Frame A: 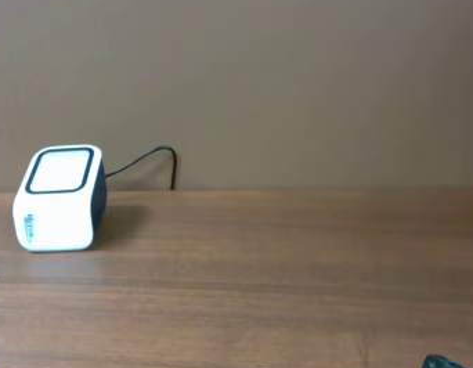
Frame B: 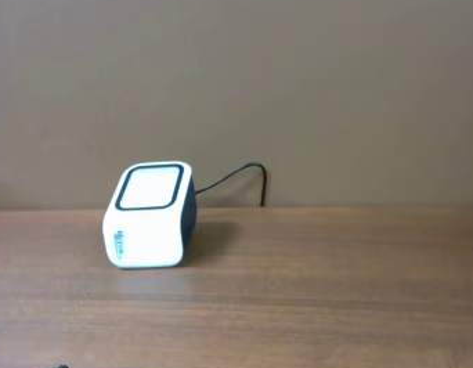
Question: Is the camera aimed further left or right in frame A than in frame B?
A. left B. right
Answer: B. right

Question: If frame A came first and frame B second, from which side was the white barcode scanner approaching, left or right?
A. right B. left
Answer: B. left

